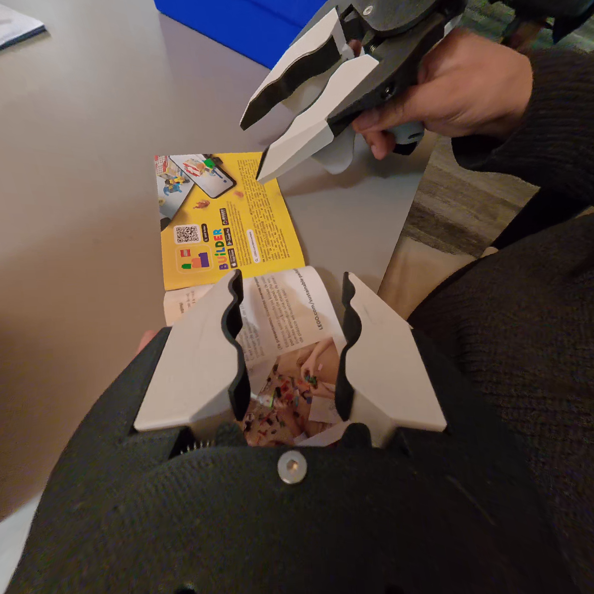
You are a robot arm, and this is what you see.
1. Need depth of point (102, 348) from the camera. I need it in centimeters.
Approximately 16 centimeters.
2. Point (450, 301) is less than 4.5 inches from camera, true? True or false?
False.
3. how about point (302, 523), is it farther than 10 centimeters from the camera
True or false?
False.
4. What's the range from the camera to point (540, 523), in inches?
Approximately 2 inches.
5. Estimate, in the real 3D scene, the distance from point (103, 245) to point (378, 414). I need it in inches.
Approximately 8 inches.
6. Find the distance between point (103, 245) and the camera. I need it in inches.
Approximately 7 inches.
